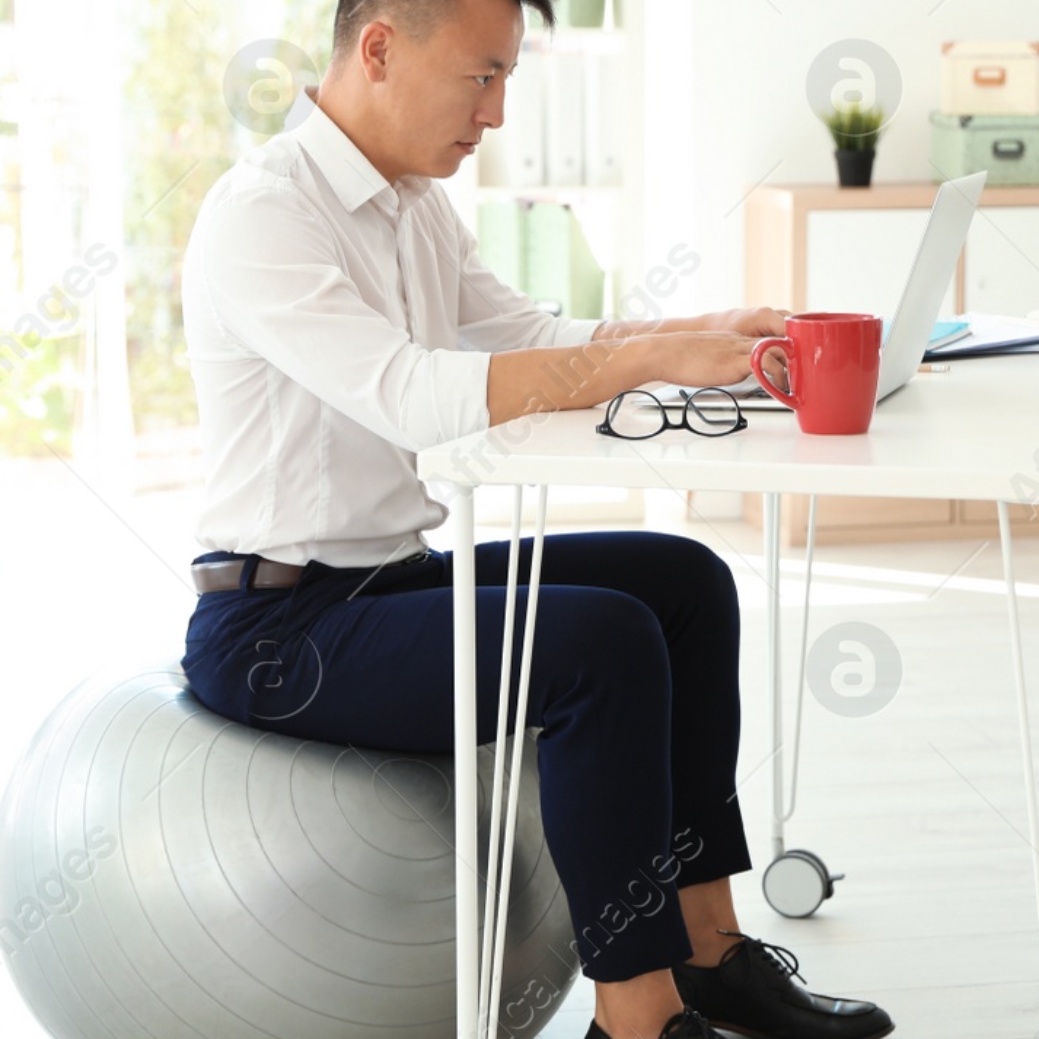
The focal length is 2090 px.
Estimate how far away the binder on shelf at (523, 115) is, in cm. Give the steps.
Opposite edges: (526, 50), (524, 186)
Real size ≈ 30.5 cm
Size in pixels = √((526 − 524)² + (186 − 50)²) = 136 px
Distance = focal length × real size ÷ size in pixels = 2090 × 30.5 ÷ 136 = 468.7 cm
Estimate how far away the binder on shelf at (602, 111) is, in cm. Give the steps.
Opposite edges: (600, 52), (600, 187)
Real size ≈ 30.4 cm
Size in pixels = 187 − 52 = 135 px
Distance = focal length × real size ÷ size in pixels = 2090 × 30.4 ÷ 135 = 470.6 cm
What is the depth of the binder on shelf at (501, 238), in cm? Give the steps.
Opposite edges: (504, 197), (504, 284)
Real size ≈ 19.7 cm
Size in pixels = 284 − 197 = 87 px
Distance = focal length × real size ÷ size in pixels = 2090 × 19.7 ÷ 87 = 473.3 cm
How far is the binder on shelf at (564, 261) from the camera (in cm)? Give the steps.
Opposite edges: (565, 205), (565, 315)
Real size ≈ 24.8 cm
Size in pixels = 315 − 205 = 110 px
Distance = focal length × real size ÷ size in pixels = 2090 × 24.8 ÷ 110 = 471.2 cm
